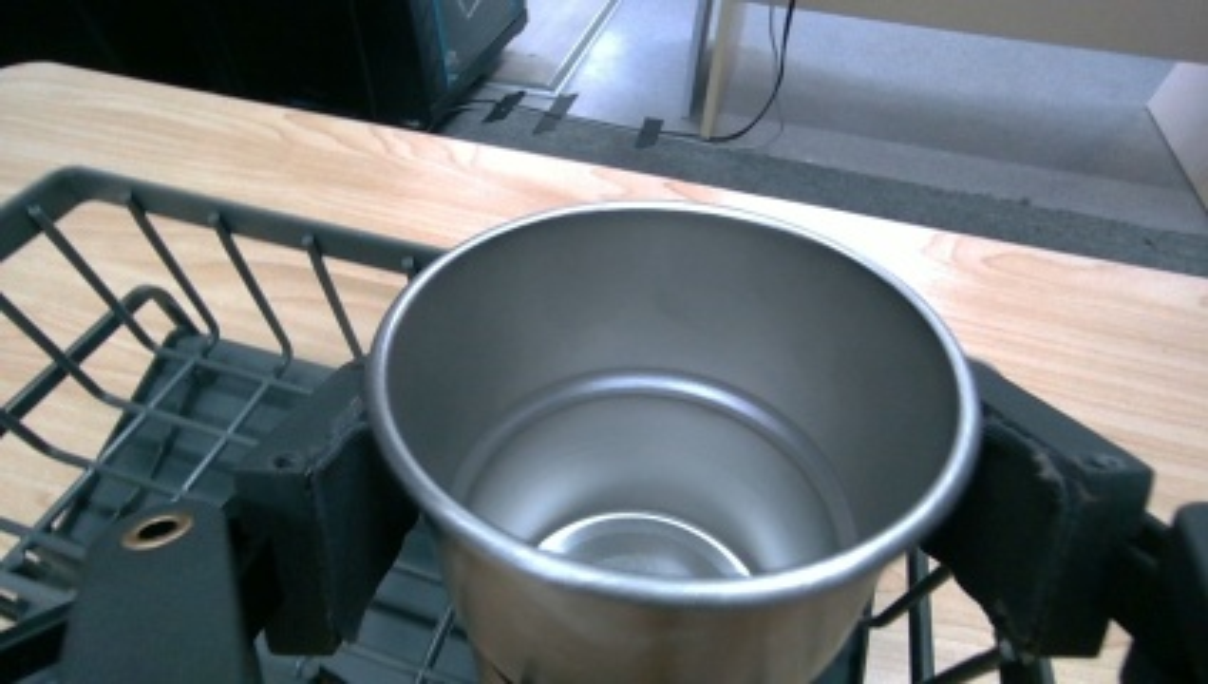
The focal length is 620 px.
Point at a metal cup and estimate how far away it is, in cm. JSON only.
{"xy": [673, 397], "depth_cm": 11.9}
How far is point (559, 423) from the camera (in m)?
0.117
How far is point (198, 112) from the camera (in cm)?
37.4
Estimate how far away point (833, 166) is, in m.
1.544
